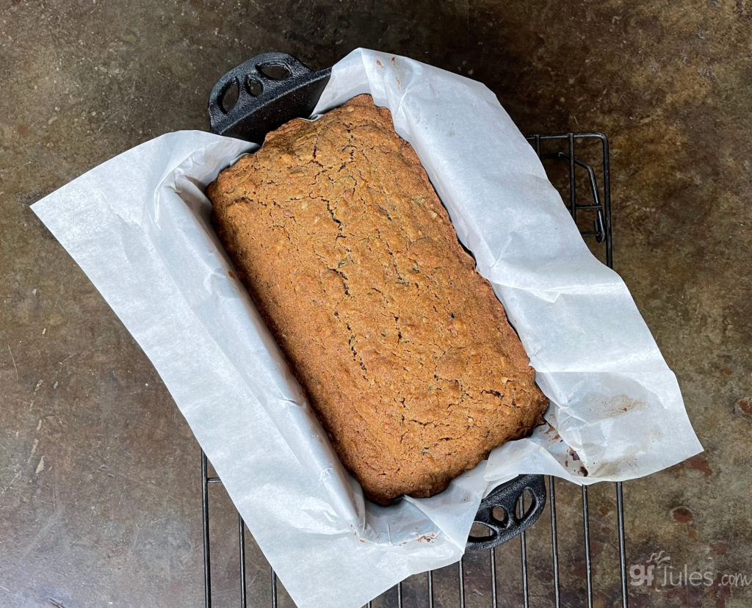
What width must the gripper clear to close on the zucchini bread loaf seen at (375, 299)?
=> 10.9 centimeters
Give an estimate of the overall length of the zucchini bread loaf seen at (375, 299).
=> 20.9 centimeters
Longest side of the cast iron loaf pan — how long?
=> 29.6 centimeters
Find the distance between the zucchini bread loaf seen at (375, 299) and the camera.
=> 42.2 centimeters
